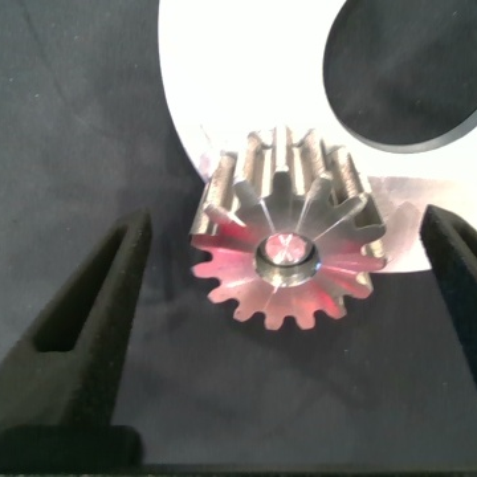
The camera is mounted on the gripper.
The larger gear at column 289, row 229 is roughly 0.046 metres across.
